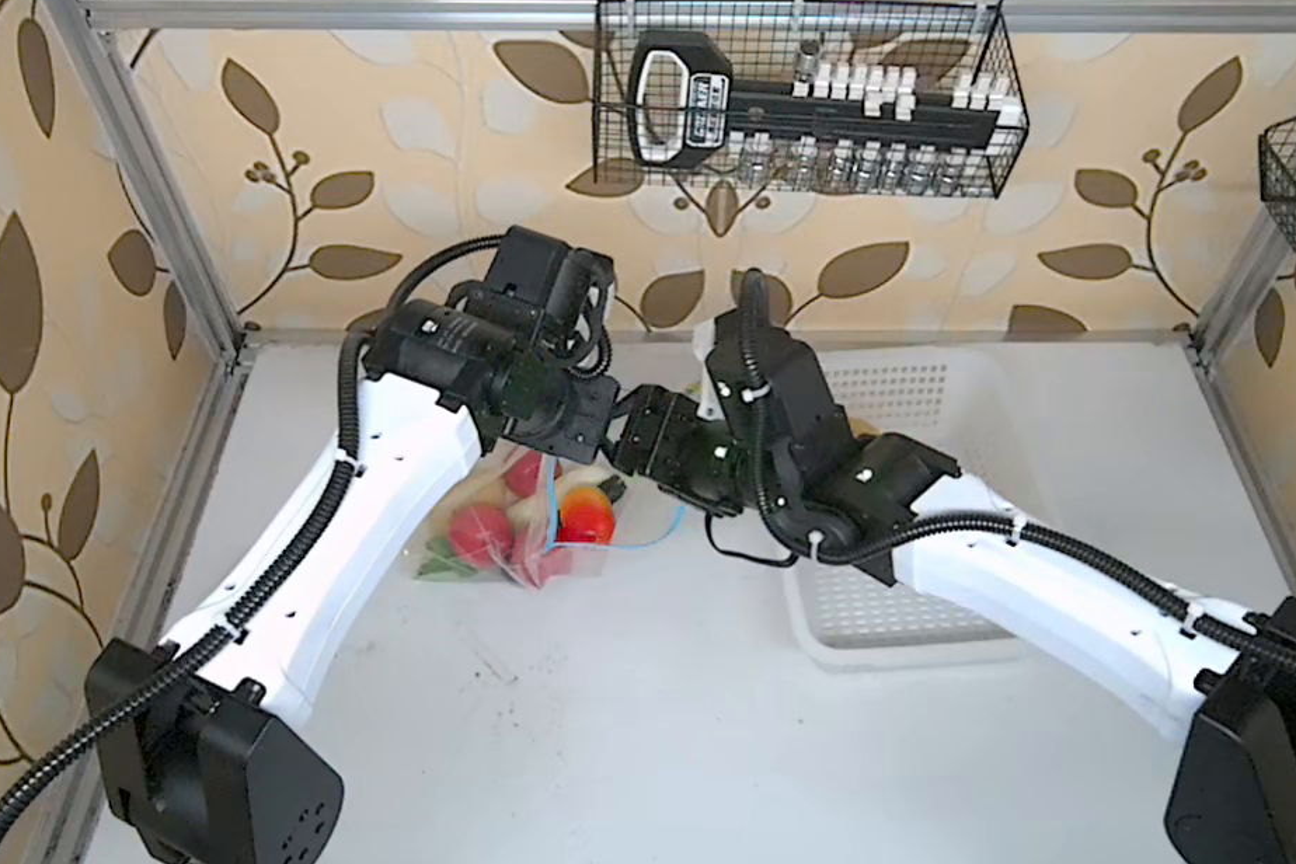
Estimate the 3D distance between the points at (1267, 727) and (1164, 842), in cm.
10.3
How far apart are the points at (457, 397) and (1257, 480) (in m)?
0.994
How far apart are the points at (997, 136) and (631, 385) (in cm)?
37.8
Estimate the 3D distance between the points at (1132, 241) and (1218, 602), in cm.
76.6
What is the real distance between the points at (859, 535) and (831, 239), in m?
0.621
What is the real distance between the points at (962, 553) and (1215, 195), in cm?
76.8
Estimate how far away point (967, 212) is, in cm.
112.3
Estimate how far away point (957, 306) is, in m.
1.229
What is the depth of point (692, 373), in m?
0.642
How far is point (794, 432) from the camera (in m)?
0.629
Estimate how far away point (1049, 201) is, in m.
1.115
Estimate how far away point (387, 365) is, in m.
0.550
